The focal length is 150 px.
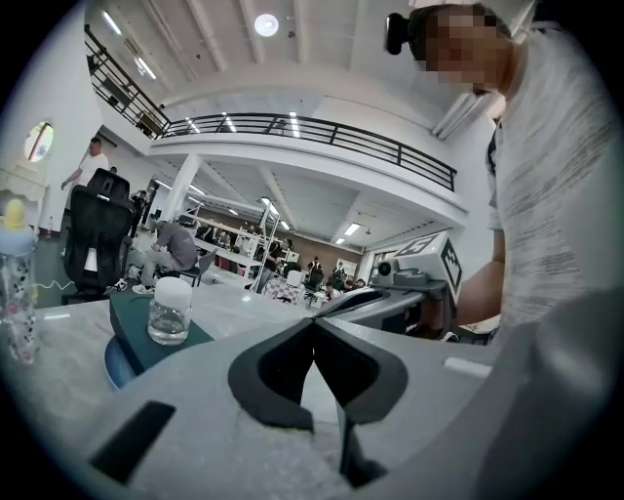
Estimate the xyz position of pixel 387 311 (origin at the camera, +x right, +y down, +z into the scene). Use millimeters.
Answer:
(60, 51, 103)

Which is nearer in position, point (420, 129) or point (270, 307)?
point (270, 307)

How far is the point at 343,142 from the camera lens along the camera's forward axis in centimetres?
248.6

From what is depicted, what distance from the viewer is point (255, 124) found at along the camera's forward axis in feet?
8.580

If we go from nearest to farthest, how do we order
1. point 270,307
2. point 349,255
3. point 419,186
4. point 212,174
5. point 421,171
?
point 270,307 < point 419,186 < point 421,171 < point 212,174 < point 349,255

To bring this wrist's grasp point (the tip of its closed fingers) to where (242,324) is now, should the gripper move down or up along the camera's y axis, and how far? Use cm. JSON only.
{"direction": "down", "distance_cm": 25.1}

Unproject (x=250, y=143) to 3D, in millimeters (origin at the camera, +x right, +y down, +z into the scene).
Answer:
(-1124, -1880, 2232)

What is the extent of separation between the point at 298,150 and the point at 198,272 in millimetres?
2416

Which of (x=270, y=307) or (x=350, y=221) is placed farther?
(x=350, y=221)

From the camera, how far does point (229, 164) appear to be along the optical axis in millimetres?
3217

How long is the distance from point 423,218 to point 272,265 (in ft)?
11.905

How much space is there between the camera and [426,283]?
12.2 centimetres

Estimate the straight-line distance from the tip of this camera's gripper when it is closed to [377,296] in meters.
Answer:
0.083

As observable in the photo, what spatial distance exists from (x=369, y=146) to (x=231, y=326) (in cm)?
331.0

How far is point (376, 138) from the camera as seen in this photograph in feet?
8.141

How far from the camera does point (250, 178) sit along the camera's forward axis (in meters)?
3.736

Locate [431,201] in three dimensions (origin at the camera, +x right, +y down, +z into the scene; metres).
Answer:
(2.073, -0.782, 2.087)

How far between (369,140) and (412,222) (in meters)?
2.306

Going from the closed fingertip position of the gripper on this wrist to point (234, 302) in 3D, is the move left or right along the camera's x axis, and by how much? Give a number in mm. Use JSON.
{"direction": "left", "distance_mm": 400}

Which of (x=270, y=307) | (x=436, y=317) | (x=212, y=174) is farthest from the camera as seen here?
(x=212, y=174)

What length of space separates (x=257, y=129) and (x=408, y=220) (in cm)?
419.5

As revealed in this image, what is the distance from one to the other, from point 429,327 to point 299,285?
3.043 metres

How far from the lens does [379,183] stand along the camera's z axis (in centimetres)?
211.8

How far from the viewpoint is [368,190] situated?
226.6 centimetres

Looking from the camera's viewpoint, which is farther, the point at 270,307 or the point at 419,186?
the point at 419,186

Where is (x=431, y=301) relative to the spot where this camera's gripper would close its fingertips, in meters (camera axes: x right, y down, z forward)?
(0.111, 0.001, 0.009)

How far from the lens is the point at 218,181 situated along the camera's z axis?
392.3 centimetres
